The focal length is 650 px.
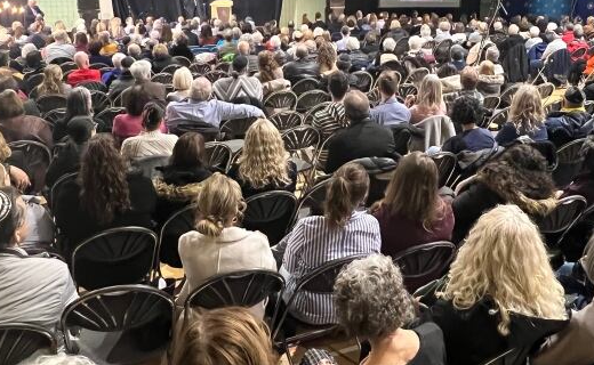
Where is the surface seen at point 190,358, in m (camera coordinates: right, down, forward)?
(-0.27, 0.45, 1.68)

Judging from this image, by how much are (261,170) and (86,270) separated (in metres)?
1.30

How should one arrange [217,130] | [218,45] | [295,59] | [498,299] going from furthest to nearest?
[218,45] > [295,59] > [217,130] > [498,299]

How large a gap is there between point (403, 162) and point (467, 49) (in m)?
11.0

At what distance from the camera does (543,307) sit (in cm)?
244

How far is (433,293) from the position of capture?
3179 millimetres

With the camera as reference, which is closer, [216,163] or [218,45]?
[216,163]

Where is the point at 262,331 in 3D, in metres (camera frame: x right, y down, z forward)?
(-0.09, 0.41, 1.79)

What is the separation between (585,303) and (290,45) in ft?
34.1

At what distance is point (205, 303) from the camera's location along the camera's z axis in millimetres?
3077

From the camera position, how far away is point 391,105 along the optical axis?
653 centimetres

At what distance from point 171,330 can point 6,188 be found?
44.1 inches

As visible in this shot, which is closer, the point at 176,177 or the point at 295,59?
the point at 176,177

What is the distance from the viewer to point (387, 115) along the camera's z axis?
6501 mm

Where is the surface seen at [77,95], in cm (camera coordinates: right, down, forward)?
(-192, -77, 583)

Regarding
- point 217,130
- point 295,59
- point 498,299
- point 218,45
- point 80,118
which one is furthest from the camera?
point 218,45

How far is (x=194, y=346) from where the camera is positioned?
5.51 ft

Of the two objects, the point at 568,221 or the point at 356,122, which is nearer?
the point at 568,221

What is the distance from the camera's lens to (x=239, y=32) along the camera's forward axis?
13248 millimetres

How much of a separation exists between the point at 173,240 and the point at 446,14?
19.4 meters

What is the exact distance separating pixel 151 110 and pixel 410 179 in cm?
250

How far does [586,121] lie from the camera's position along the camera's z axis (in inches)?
220

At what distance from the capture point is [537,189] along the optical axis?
3848 mm
